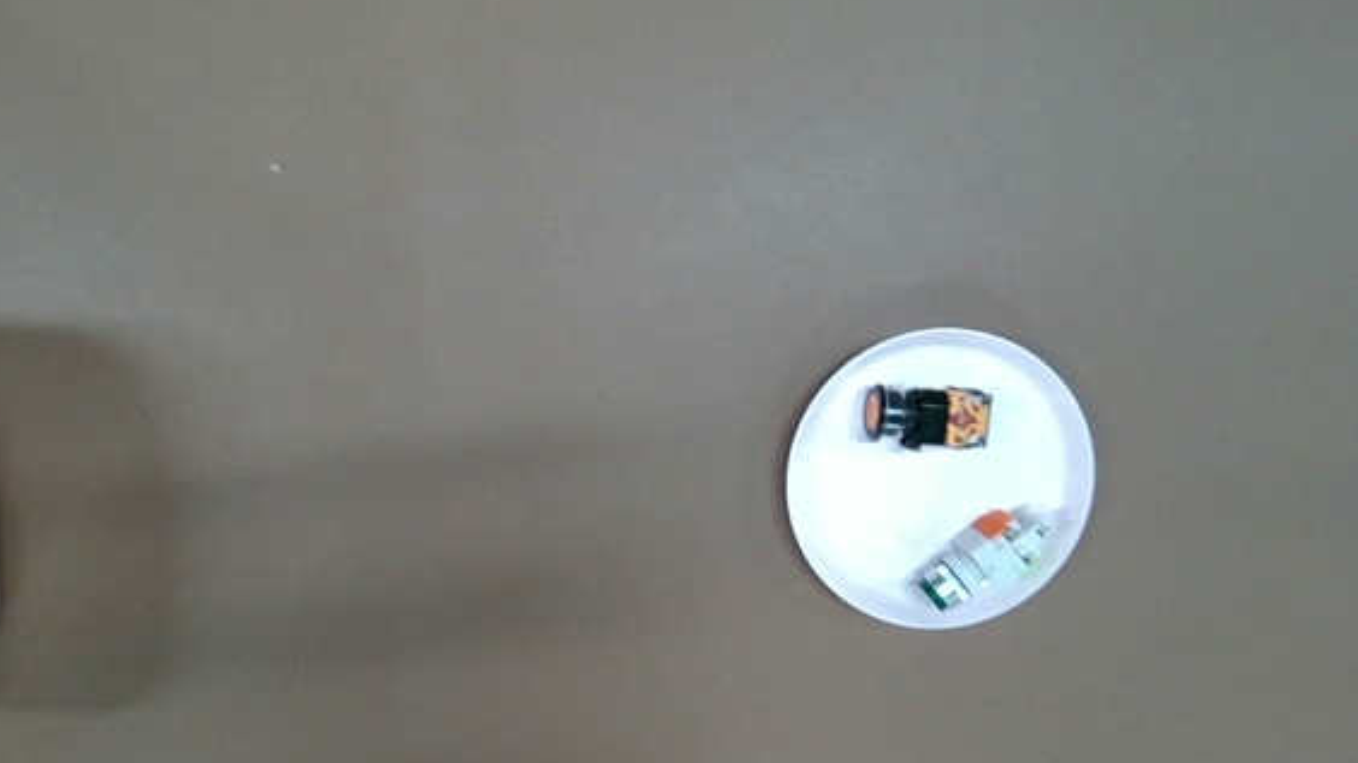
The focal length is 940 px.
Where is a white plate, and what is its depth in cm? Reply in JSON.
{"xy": [877, 509], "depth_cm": 58.3}
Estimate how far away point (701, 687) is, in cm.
60.9
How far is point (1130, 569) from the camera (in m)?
0.586
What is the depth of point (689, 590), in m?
0.598
